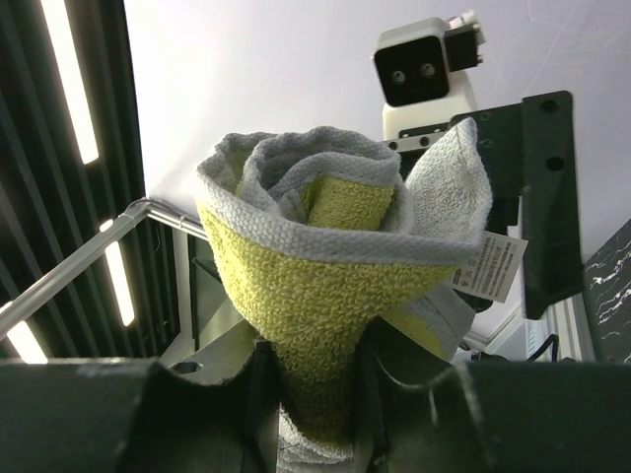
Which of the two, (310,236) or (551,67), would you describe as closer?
(310,236)

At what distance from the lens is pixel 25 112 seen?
5.943 feet

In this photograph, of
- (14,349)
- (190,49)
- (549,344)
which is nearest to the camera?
(549,344)

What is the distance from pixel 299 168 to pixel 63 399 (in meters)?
0.08

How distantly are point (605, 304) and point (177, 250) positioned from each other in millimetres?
3435

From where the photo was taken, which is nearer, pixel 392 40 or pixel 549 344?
pixel 392 40

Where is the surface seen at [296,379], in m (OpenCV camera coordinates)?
(-0.006, 0.034, 0.095)

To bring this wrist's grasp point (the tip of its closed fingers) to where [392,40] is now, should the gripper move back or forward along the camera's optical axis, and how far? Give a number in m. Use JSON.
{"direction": "forward", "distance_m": 0.072}

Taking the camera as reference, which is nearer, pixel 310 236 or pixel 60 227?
pixel 310 236

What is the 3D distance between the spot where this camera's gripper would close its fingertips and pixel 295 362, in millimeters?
59

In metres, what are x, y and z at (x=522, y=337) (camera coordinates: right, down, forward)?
(0.385, 0.184, 0.729)

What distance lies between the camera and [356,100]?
65.0 cm

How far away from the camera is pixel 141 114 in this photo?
0.85 m

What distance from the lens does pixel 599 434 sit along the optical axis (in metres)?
0.03

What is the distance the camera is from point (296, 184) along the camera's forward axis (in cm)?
10.0

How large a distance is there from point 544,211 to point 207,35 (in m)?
0.68

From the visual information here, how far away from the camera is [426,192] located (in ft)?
0.39

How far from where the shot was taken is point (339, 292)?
0.08 metres

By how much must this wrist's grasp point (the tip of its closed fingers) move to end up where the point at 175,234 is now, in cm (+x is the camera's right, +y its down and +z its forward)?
(-126.4, -7.8, 325.1)

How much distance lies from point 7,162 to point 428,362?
2.37m

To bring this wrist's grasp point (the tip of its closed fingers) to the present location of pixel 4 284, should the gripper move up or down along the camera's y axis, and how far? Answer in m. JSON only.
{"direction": "down", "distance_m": 0.216}

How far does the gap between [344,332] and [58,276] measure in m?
0.88

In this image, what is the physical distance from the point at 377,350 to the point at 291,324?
0.02 metres

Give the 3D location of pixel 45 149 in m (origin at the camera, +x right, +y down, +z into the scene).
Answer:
(-1.395, -0.466, 1.947)

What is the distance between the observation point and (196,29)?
2.216 ft

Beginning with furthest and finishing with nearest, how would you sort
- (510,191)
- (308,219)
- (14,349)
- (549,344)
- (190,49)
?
(14,349)
(190,49)
(549,344)
(510,191)
(308,219)

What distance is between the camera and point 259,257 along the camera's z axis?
0.08m
